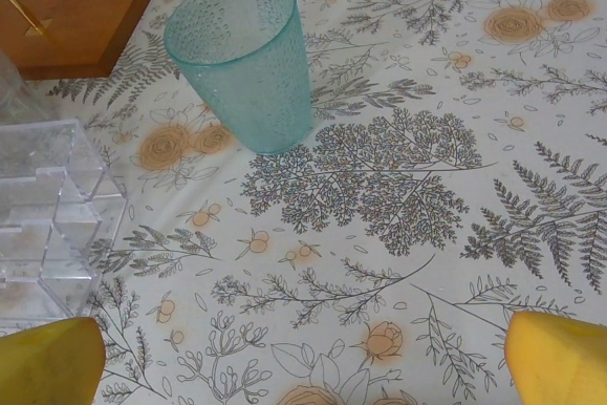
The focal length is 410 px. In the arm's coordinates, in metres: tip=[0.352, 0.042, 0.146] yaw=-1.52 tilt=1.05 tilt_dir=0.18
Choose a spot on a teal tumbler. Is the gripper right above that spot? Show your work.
Teal tumbler: at (232, 37)
Where the gripper would land: (362, 400)
Gap right in the picture ≈ -0.058 m
Gap up in the picture ≈ 0.205 m
Picture right, in the arm's axes = (cos(yaw), sin(yaw)) = (cos(-1.52), sin(-1.52)) = (0.051, -0.999)
Picture up, in the arm's axes = (-sin(yaw), cos(yaw)) = (0.999, 0.051)
Move = gap right × picture right + gap up × picture up = -0.058 × (0.051, -0.999) + 0.205 × (0.999, 0.051) = (0.202, 0.068) m
Target = tip + move = (0.352, 0.042) + (0.202, 0.068) = (0.554, 0.110) m
Distance to move = √(0.202² + 0.068²) = 0.213 m
Lined up (within 0.02 m)? 0.213 ≥ 0.02, so no
